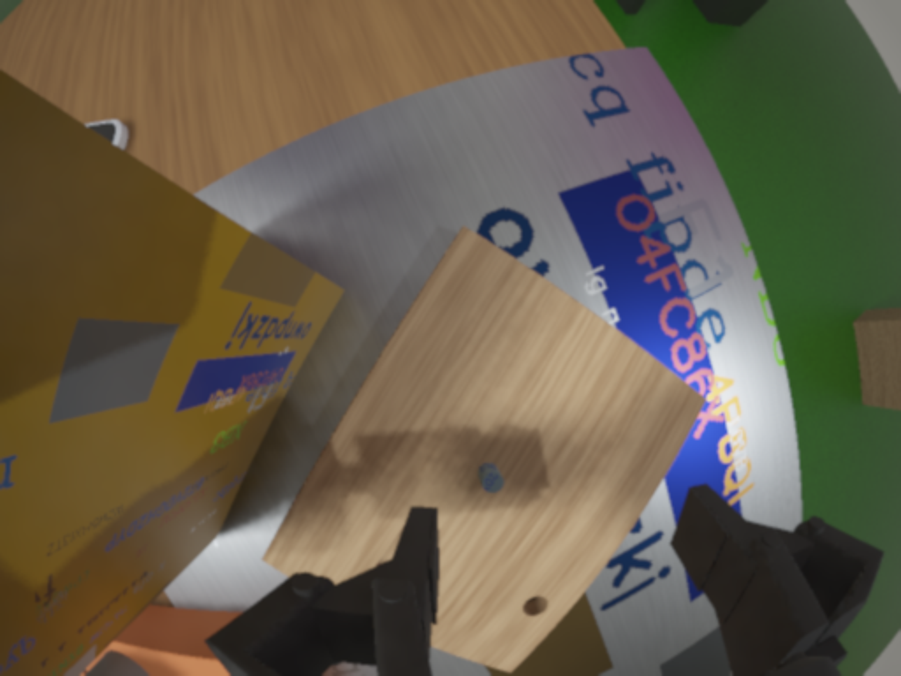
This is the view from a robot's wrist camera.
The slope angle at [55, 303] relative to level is 90 deg.
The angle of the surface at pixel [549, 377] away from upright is 90 deg.
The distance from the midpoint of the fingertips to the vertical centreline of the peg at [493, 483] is 0.6 inches.
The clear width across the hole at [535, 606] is 0.4 inches.
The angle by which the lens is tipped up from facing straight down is 4 deg.
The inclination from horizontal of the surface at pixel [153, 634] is 90 deg.
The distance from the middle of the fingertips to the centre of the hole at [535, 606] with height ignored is 2.0 inches.
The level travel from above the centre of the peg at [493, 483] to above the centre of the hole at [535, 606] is 2.3 inches.
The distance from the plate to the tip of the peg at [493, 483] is 0.4 inches.
